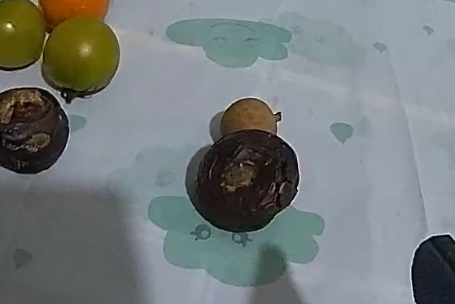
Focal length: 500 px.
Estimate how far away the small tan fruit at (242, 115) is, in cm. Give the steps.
True span: about 2.6 cm
Edge pixels: (221, 117), (280, 114)
Apparent span = sqrt((280 - 221)^2 + (117 - 114)^2) = 59 px
Depth = focal length * true span / apparent span = 500 * 2.6 / 59 = 22.0 cm
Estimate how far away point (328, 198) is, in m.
0.20
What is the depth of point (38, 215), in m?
0.19
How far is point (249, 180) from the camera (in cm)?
18.0
